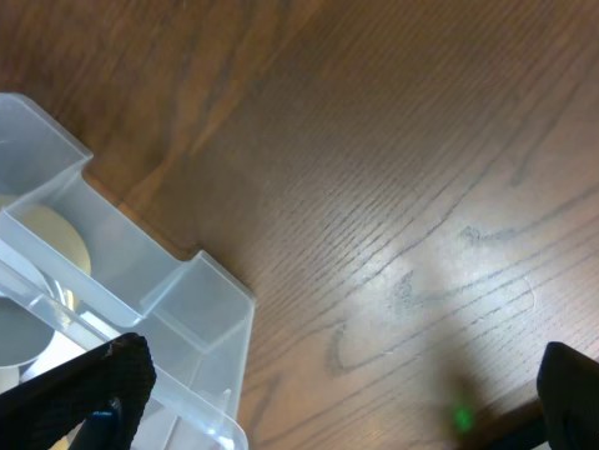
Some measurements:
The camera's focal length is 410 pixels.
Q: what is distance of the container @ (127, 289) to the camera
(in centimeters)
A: 33 cm
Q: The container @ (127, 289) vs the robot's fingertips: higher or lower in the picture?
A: Higher
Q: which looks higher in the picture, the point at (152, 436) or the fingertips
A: The fingertips
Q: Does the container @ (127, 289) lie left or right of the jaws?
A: Left
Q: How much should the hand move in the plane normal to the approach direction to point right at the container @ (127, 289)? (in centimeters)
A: 18 cm to the left and 12 cm down
